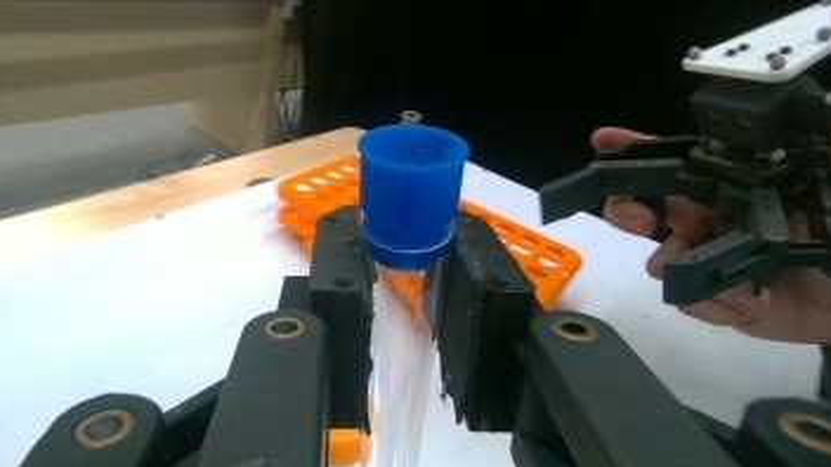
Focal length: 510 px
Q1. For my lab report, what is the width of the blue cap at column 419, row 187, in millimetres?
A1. Close to 17 mm.

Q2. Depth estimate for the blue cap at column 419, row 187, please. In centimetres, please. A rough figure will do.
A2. Maybe 8 cm.

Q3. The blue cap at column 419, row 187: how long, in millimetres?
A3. I'd guess 26 mm.

